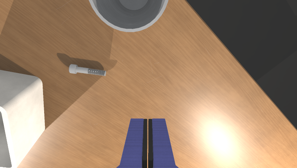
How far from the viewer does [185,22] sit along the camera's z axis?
0.262 m

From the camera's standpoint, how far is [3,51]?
272 millimetres

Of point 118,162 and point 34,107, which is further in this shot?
point 118,162

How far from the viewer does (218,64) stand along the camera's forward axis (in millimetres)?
297

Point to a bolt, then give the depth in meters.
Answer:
(85, 70), 0.280 meters

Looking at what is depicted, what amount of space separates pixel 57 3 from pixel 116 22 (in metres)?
0.136

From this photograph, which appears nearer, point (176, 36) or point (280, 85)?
point (176, 36)

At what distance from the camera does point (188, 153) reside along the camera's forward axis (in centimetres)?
39.8

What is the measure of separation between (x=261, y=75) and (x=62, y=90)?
1488 mm

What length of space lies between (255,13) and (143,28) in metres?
1.277

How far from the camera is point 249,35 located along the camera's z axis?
1.191m

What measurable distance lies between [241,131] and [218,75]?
159mm

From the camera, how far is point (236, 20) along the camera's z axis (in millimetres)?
1140

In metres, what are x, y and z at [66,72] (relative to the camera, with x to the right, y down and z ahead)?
(-0.144, -0.021, 0.293)

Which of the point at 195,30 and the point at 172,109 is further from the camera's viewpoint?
the point at 172,109

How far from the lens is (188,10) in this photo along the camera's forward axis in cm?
25.4

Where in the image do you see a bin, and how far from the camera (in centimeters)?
(19, 116), 25.1 centimeters

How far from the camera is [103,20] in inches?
6.27

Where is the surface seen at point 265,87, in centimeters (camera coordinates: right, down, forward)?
(97.2, 2.8, 139.4)
